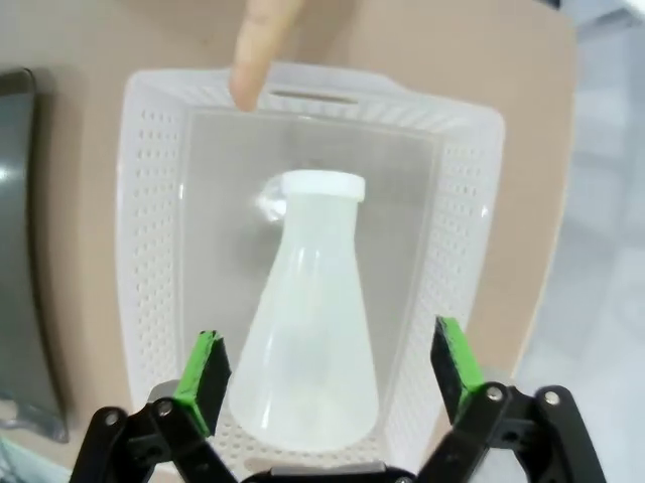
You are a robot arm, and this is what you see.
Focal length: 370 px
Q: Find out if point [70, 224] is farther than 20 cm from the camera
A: Yes.
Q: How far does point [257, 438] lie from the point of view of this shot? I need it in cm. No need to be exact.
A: Close to 21 cm.
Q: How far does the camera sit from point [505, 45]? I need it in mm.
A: Somewhere near 229 mm.
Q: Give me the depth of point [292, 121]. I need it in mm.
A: Roughly 245 mm from the viewpoint.
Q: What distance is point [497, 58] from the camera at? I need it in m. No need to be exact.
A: It's roughly 0.23 m from the lens.
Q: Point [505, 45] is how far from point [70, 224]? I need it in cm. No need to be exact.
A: Around 39 cm, point to point.
